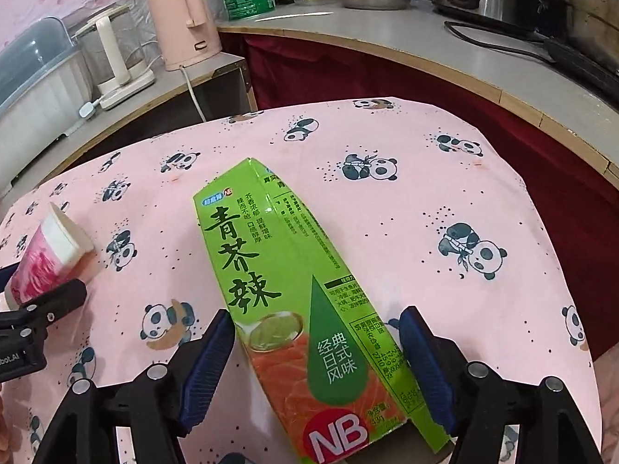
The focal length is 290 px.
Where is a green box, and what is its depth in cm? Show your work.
Position in the image: (297, 301)
Edge pixels: (248, 357), (364, 292)
Span in pixels = √((364 - 248)² + (357 - 292)²) = 133 px
Real span ≈ 5.2 cm
Distance = focal length · real span / span in pixels = 290 · 5.2 / 133 = 11.3 cm
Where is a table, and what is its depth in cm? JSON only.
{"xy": [408, 218], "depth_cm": 14.8}
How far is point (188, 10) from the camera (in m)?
0.405
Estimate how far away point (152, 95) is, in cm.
43.0
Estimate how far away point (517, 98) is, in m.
0.180
